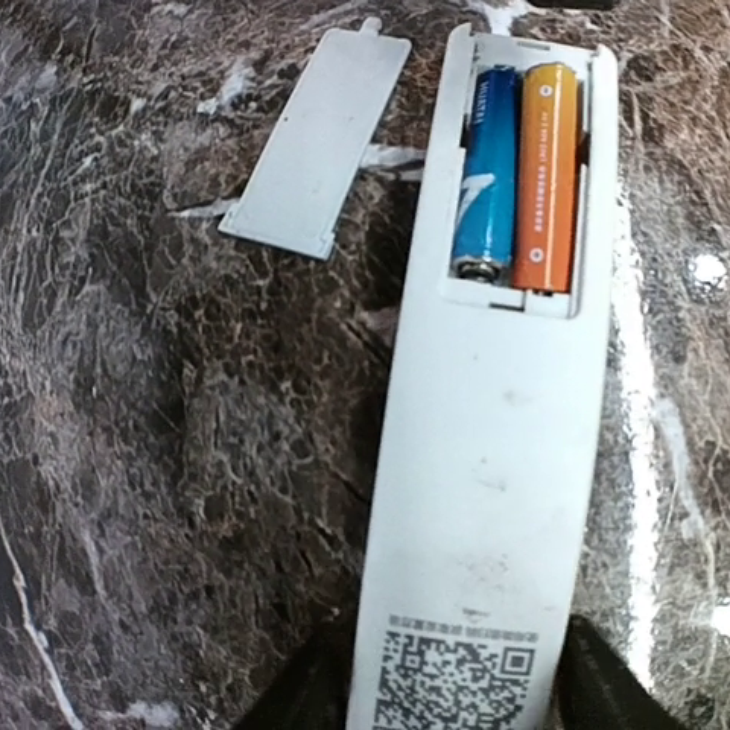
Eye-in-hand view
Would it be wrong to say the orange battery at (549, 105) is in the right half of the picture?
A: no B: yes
A
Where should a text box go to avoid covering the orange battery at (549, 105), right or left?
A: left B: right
A
